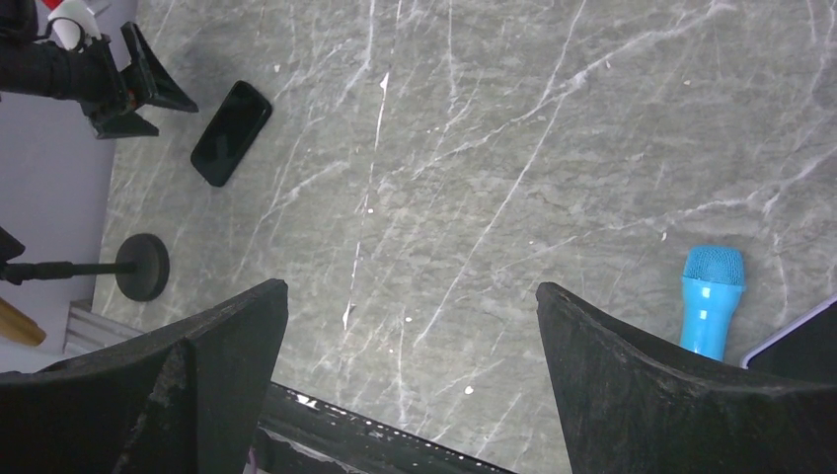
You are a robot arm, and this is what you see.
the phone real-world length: 15.4 cm
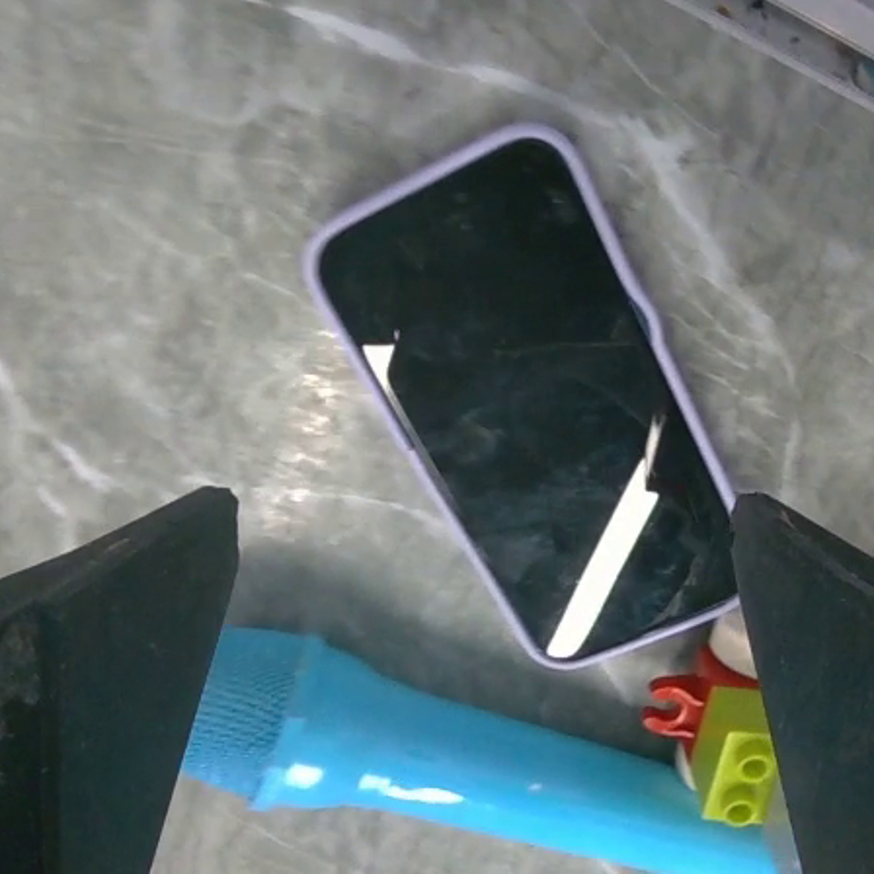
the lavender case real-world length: 15.1 cm
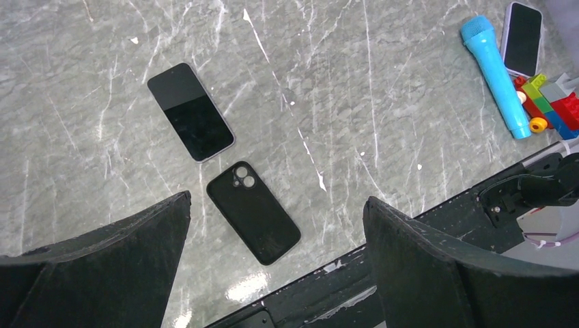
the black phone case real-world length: 15.3 cm
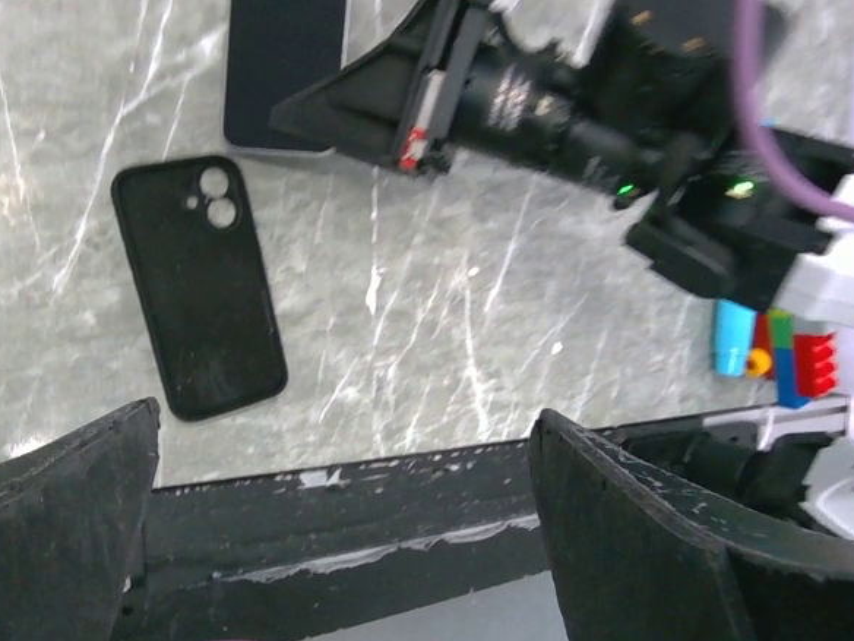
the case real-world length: 15.2 cm
